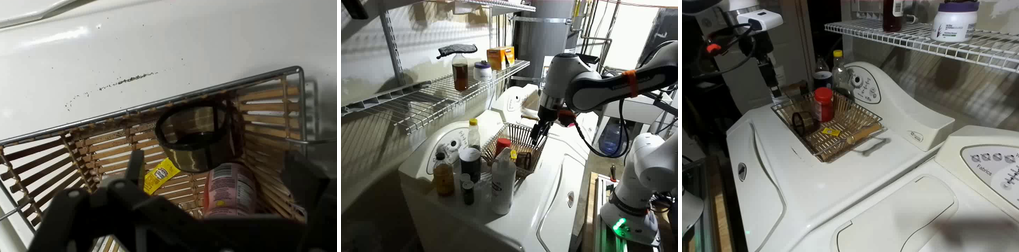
Are the camera and pixel (324, 65) separated by more than 0.17 metres?
Yes.
The yellow packet at (160, 176) and the dark round cup at (182, 157): which one is nearer to the camera?
The dark round cup.
What is the distance between the camera and pixel (86, 11)?
Around 0.30 metres.
which of pixel (294, 176) and pixel (9, 132) does the camera see from farther away
Pixel (9, 132).
Could you tell me how far apart the yellow packet at (160, 176) and the dark round cup at (182, 157) really are?
Around 0.11 metres.
What's the as-the-crow-flies distance from pixel (324, 65) to pixel (255, 128)?
Around 0.12 metres.
How far off is pixel (15, 53) from whoever took this picture?
Around 0.32 metres.
Pixel (39, 86) and pixel (294, 176): distance?
Around 0.31 metres.
